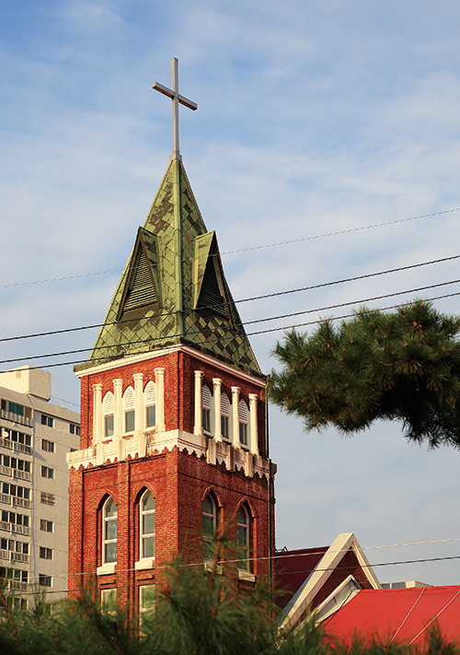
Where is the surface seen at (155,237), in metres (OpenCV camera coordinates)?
(-2.75, -3.30, 34.75)

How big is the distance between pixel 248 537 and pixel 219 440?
3.63 meters

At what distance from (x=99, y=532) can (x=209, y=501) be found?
378 centimetres

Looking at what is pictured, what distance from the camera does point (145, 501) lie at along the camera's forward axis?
100ft

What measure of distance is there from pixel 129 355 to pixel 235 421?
4.42 m

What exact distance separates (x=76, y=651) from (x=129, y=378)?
26.5m

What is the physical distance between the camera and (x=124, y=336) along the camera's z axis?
33.4 m

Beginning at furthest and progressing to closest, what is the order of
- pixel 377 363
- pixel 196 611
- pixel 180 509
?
pixel 180 509, pixel 377 363, pixel 196 611

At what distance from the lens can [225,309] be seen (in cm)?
3462

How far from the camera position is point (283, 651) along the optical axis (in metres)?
6.30

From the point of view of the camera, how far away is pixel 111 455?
104ft

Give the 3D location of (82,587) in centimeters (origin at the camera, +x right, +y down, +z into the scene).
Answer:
(-100, 175, 641)

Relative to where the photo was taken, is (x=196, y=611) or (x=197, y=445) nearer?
(x=196, y=611)

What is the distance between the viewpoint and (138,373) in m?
32.0

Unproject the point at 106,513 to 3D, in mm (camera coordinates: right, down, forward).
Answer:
(-4127, 6199, 31625)

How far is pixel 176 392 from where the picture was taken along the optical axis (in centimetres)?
3084

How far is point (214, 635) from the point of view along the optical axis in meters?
5.95

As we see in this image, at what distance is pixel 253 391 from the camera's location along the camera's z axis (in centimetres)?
3469

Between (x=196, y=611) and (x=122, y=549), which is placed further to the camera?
(x=122, y=549)

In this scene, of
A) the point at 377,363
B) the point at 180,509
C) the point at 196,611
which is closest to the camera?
the point at 196,611

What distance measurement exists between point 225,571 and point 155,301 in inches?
1062

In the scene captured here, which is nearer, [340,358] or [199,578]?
[199,578]

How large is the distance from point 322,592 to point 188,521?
5427 mm
